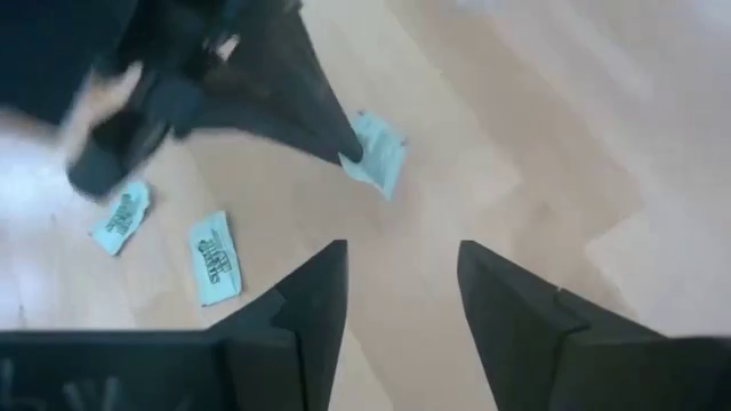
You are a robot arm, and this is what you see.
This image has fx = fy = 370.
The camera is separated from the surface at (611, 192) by 0.210 m.
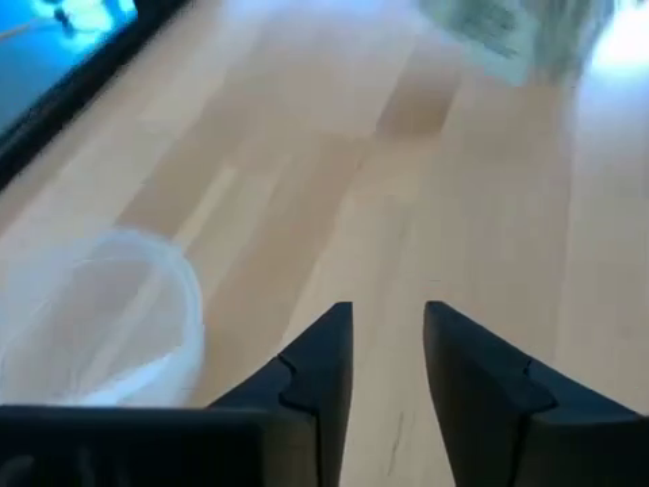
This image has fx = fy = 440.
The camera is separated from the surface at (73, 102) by 0.370 m.
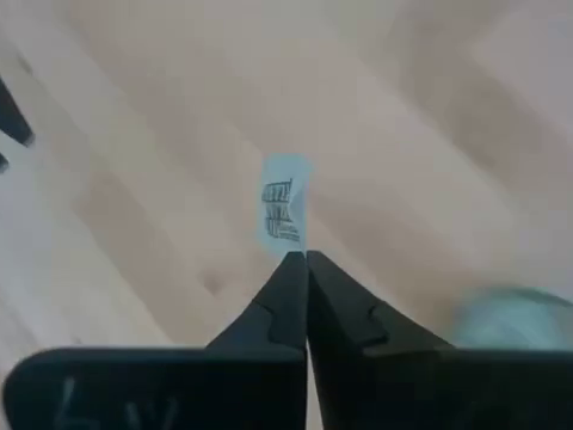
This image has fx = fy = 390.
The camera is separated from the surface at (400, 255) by 0.244 m.
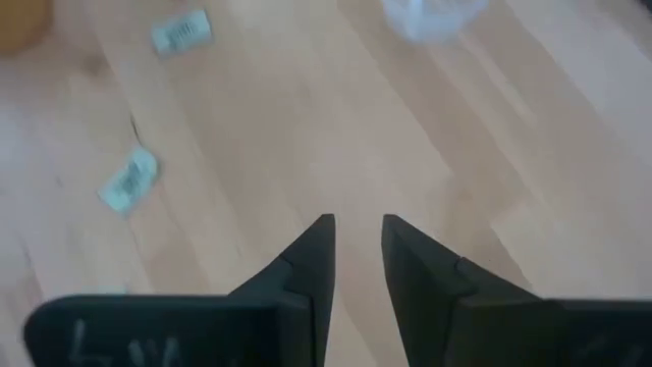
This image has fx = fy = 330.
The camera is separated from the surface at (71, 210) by 0.306 m.
